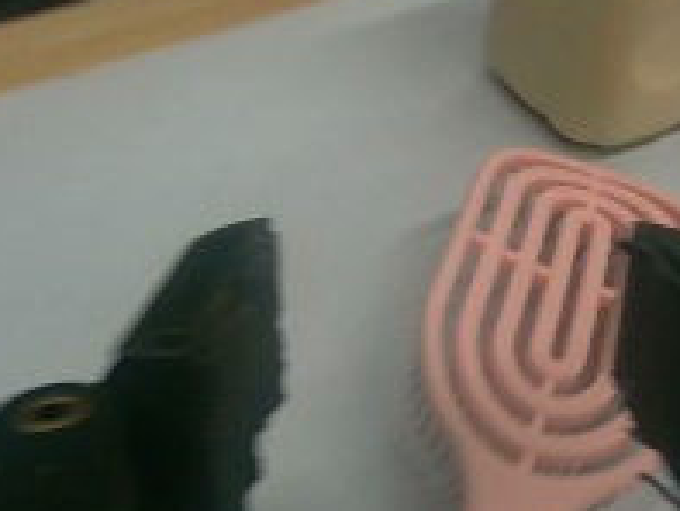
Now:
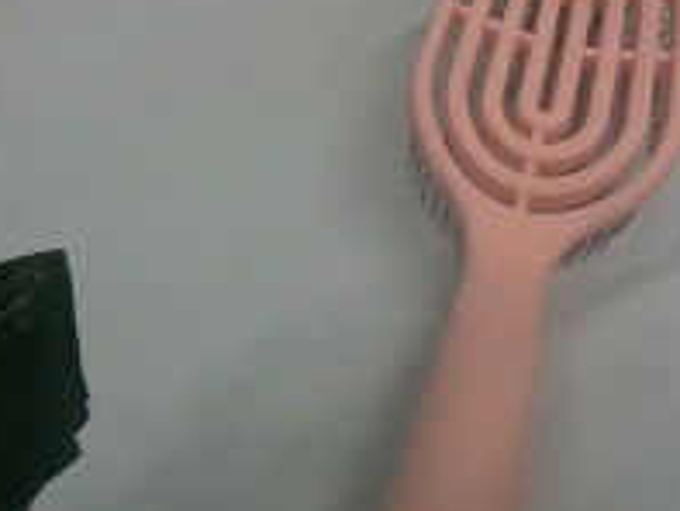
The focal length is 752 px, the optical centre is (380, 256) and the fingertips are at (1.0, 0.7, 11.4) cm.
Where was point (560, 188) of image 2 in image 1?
[569, 449]
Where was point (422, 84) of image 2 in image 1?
[434, 317]
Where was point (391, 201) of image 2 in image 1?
[389, 423]
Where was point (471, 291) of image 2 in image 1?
out of view
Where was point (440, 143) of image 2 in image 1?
[446, 383]
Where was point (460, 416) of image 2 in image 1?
out of view
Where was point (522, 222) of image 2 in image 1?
[526, 484]
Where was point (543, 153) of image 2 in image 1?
[553, 407]
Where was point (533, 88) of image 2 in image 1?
[547, 329]
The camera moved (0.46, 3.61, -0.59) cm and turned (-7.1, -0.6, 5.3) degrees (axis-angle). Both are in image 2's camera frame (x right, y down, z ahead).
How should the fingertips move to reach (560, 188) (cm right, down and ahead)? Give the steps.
In image 1: (569, 449)
Lens distortion: small
Corrected for the turn = (569, 449) rotated by (7.1, 0.6, -5.3) degrees = (586, 335)
Disparity in y = 335 − 188 = 147 px
Pixels from centre = 335 − 256 = 79 px
Depth = (focal length × move down − pixels from centre × move ahead) ÷ disparity = (752 × 3.61 − 79 × (-0.59)) ÷ 147 = (2714.72 − (-46.61)) ÷ 147 = 2761.33 ÷ 147 = 18.8 cm
Right of the camera = (x − centre x) × depth ÷ focal length = (560 − 380) × 18.8 ÷ 752 = 4.5 cm
Down from the camera = (y − centre y) × depth ÷ focal length = (188 − 256) × 18.8 ÷ 752 = -1.7 cm
From the fingertips = (right, down, depth) − fingertips = (4.5, -1.7, 18.8) − (1.0, 0.7, 11.4) = (3.5, -2.4, 7.4) cm
Between the fingers? no
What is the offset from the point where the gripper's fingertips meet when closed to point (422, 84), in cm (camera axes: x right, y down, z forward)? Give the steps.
In image 1: (434, 317)
Lens distortion: small
Corrected for the turn = (434, 317) rotated by (7.1, 0.6, -5.3) degrees = (443, 218)
Disparity in y = 218 − 84 = 134 px
Pixels from centre = 218 − 256 = -38 px
Depth = (focal length × move down − pixels from centre × move ahead) ÷ disparity = (752 × 3.61 − (-38) × (-0.59)) ÷ 134 = (2714.72 − 22.42) ÷ 134 = 2692.3 ÷ 134 = 20.1 cm
Right of the camera = (x − centre x) × depth ÷ focal length = (422 − 380) × 20.1 ÷ 752 = 1.1 cm
Down from the camera = (y − centre y) × depth ÷ focal length = (84 − 256) × 20.1 ÷ 752 = -4.6 cm
From the fingertips = (right, down, depth) − fingertips = (1.1, -4.6, 20.1) − (1.0, 0.7, 11.4) = (0.1, -5.3, 8.7) cm
Between the fingers? no
